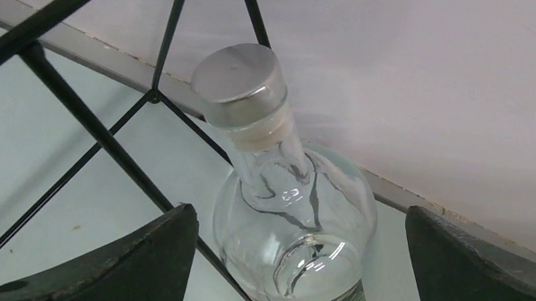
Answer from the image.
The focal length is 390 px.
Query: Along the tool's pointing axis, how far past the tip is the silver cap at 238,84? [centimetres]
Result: 3 centimetres
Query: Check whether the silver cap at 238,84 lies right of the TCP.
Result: nope
